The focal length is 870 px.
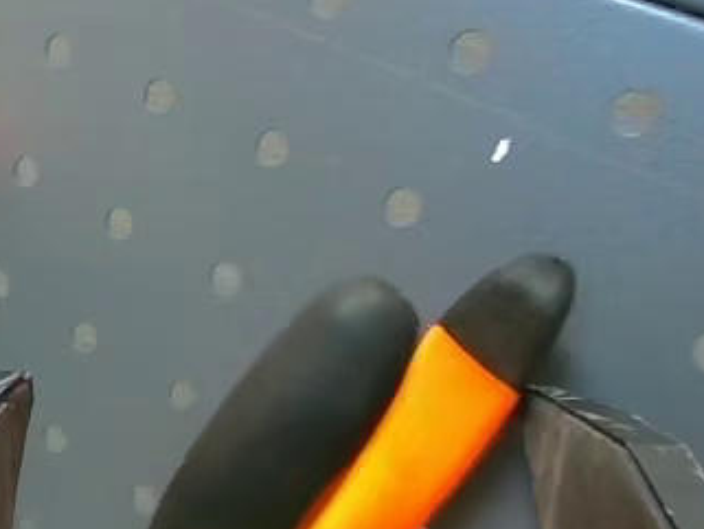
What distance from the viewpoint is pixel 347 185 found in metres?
0.148

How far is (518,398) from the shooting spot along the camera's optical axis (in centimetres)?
13.6

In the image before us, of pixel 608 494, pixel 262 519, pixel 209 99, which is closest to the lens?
pixel 608 494

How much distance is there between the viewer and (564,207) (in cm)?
13.5

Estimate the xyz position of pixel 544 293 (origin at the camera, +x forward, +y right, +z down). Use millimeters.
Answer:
(132, 27, 5)

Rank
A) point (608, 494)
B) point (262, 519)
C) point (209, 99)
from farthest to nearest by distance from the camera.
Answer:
point (209, 99) → point (262, 519) → point (608, 494)

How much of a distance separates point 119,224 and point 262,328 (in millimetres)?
37

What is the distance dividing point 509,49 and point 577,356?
0.046 m

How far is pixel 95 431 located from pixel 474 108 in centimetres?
9.8

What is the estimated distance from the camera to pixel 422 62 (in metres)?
0.142

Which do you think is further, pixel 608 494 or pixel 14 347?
pixel 14 347

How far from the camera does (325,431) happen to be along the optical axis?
130 mm

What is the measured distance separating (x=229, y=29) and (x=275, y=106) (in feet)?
0.053

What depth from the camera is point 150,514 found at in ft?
0.560

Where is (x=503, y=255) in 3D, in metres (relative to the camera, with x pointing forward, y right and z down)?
(0.139, 0.022, -0.001)

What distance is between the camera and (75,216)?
6.77 inches

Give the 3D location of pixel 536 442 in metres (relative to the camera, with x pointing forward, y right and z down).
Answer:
(0.132, 0.027, 0.027)

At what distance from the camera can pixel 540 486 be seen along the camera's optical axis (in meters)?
0.127

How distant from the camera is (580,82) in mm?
134

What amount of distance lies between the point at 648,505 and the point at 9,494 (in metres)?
0.079

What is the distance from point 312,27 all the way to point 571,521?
3.43 inches

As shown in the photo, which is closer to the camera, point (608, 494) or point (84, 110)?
point (608, 494)
